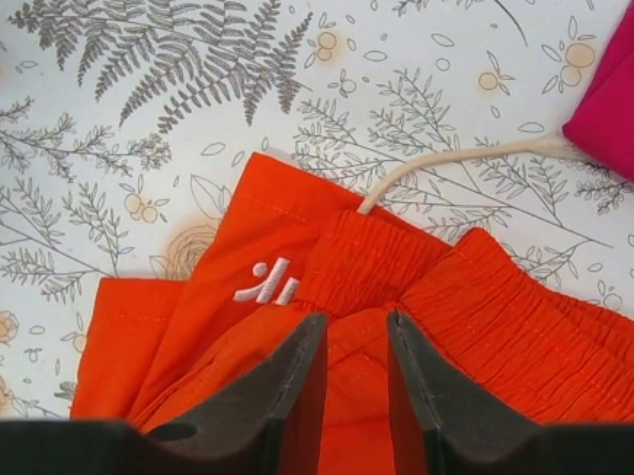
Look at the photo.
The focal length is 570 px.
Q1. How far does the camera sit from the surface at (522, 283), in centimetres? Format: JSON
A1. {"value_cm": 23.3}

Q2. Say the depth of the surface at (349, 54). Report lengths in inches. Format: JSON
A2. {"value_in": 10.8}

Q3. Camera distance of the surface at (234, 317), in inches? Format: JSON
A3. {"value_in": 10.7}

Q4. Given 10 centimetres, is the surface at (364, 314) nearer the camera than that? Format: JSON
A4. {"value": false}

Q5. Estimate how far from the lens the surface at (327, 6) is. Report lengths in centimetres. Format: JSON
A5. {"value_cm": 27.6}

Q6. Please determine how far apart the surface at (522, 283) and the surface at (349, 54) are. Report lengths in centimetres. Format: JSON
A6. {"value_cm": 13.4}

